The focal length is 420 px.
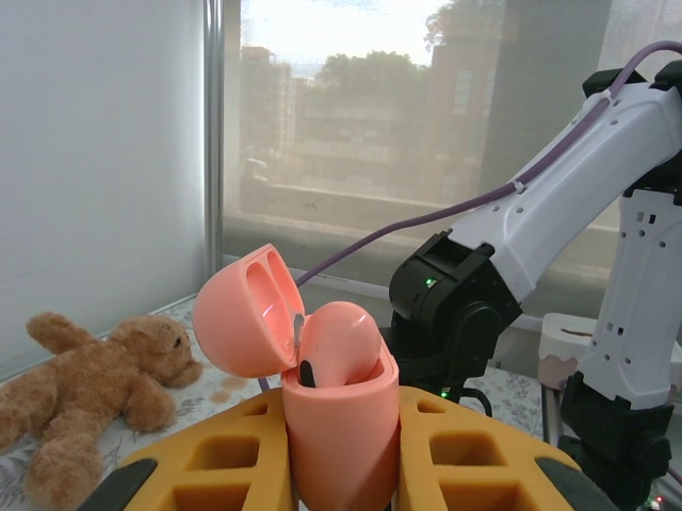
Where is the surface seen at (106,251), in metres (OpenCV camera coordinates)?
(-0.427, -0.007, 0.773)

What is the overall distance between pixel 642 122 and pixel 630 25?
497 millimetres

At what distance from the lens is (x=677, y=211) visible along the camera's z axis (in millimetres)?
337

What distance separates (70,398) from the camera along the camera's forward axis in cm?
46.9

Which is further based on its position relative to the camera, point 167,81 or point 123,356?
point 167,81

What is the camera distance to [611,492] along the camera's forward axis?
1.341 feet

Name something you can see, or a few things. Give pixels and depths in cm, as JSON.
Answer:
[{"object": "open coral plastic case", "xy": [336, 437], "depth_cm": 6.8}]

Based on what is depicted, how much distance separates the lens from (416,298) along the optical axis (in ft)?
0.978

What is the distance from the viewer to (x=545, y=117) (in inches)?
28.17

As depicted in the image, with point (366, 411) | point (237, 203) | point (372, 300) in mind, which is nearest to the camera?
point (366, 411)

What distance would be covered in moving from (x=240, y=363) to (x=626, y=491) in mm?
491

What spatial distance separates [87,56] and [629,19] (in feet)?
2.806

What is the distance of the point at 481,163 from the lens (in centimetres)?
77.3

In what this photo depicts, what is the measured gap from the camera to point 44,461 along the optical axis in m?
0.384

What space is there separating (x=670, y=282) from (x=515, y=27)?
53.6cm

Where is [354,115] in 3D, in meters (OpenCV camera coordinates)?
(0.036, -0.282, 0.841)

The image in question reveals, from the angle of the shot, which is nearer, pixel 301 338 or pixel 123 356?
pixel 301 338

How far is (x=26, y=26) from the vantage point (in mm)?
589
